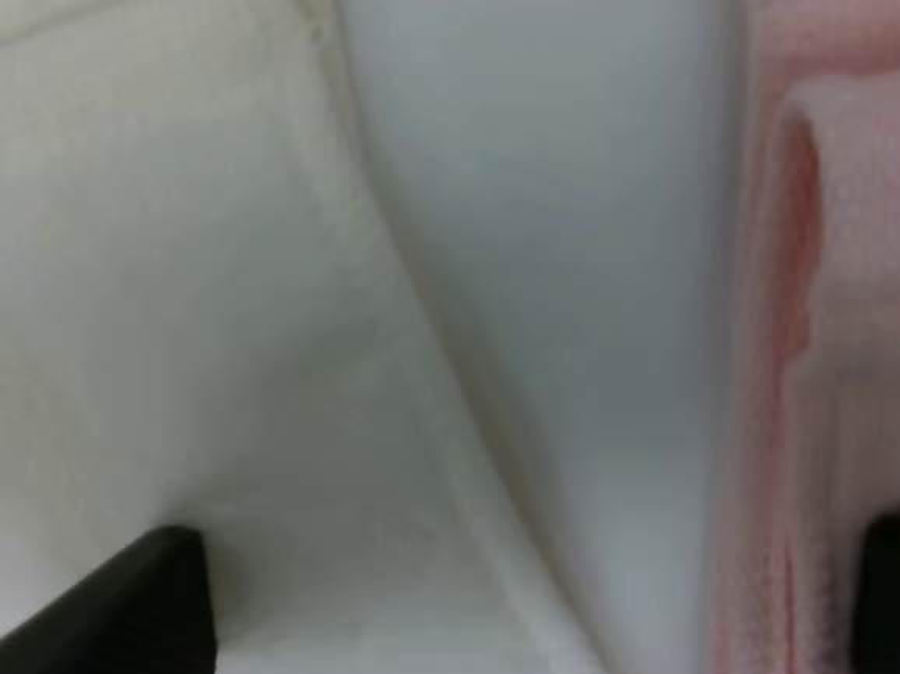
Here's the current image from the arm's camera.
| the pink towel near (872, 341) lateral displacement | Right 4 centimeters |
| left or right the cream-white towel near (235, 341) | Left |
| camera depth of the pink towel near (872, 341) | 10 centimeters |
